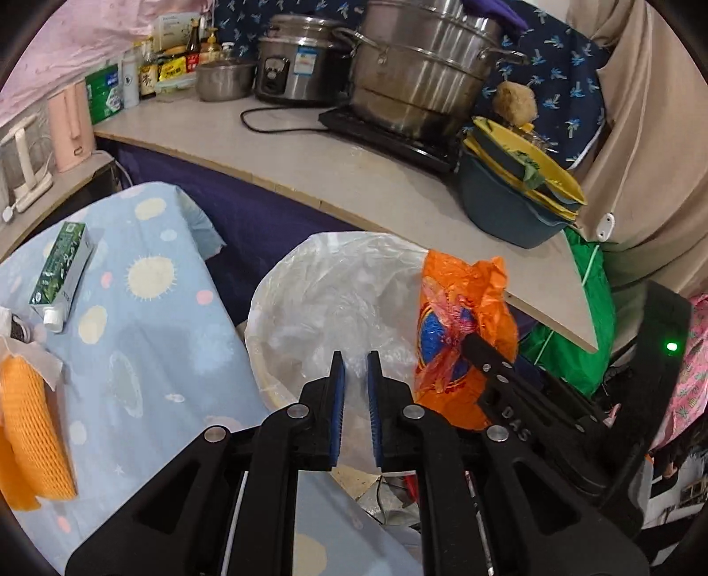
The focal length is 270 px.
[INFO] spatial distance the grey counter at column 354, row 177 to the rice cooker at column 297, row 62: 395 mm.
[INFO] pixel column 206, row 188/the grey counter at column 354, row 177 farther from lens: Pixel column 206, row 188.
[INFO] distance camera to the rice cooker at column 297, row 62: 471 mm.
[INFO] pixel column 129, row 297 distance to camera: 224 mm.
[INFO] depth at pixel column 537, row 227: 343 mm.
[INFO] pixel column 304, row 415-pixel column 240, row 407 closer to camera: Pixel column 304, row 415.
